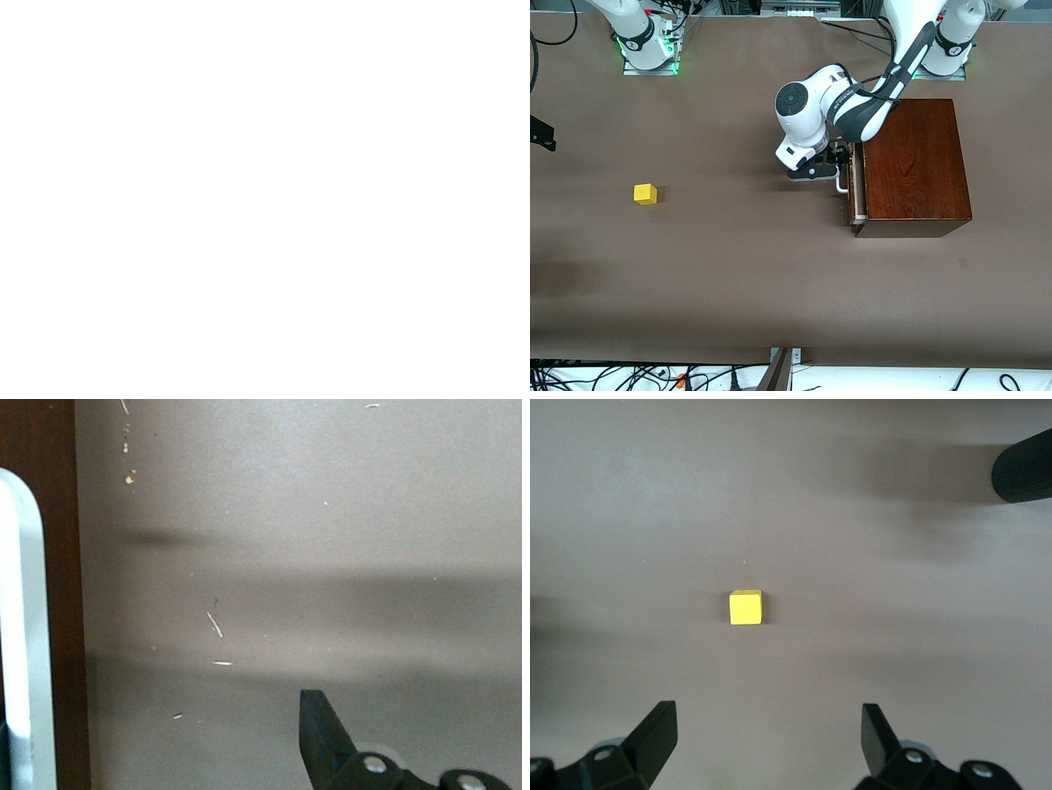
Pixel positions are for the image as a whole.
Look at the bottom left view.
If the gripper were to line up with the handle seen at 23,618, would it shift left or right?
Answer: Left, as far as I can tell.
